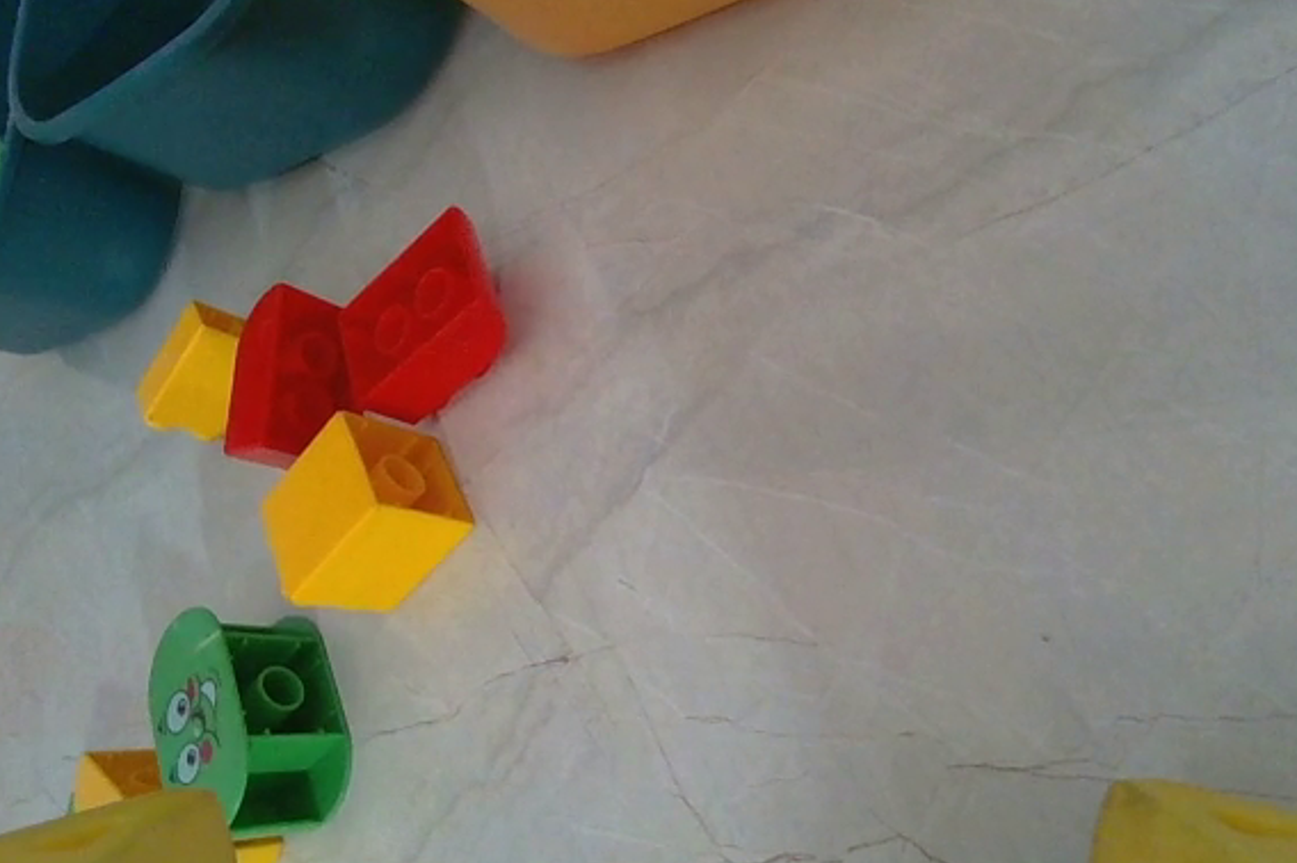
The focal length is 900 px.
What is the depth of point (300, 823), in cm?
23.6
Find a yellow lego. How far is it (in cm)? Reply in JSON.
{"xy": [368, 512], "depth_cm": 20.6}
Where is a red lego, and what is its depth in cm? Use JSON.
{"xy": [423, 329], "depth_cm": 22.1}
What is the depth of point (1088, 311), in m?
0.153
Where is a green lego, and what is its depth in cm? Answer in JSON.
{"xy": [247, 713], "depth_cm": 23.1}
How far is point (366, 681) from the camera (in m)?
0.243
